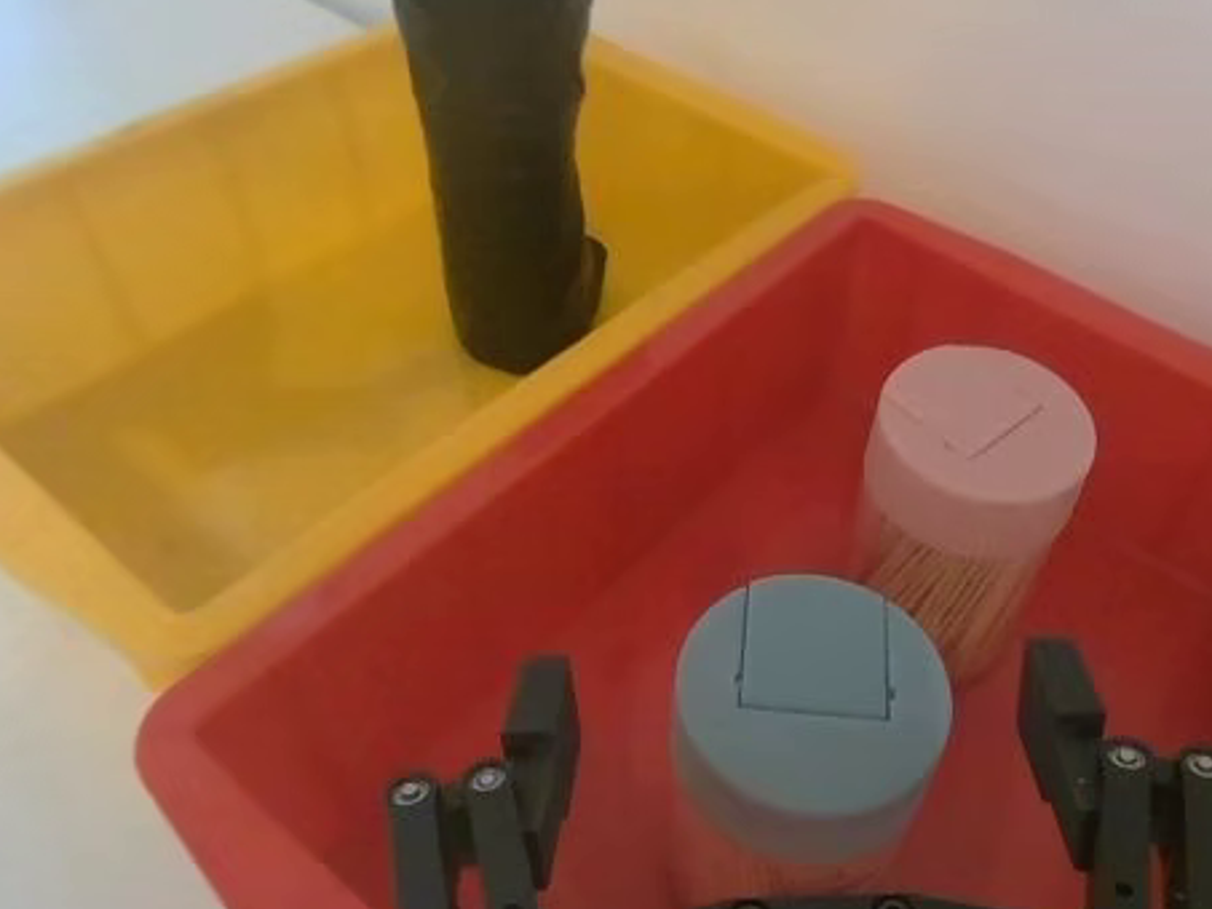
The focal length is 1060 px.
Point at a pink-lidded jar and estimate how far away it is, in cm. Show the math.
Position in the image: (980, 453)
Edges: (865, 464), (1048, 548)
Span in pixels = sqrt((1048 - 865)^2 + (548 - 464)^2) = 201 px
Real span: about 4.4 cm
Distance from the camera = focal length * real span / span in pixels = 1060 * 4.4 / 201 = 23.2 cm
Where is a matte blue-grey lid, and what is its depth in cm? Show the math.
Position in the image: (814, 707)
Edges: (813, 576), (813, 862)
Span in pixels = 862 - 576 = 286 px
Real span: about 5.0 cm
Distance from the camera = focal length * real span / span in pixels = 1060 * 5.0 / 286 = 18.5 cm
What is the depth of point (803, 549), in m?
0.30
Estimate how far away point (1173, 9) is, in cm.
27.2
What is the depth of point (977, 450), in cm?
22.4
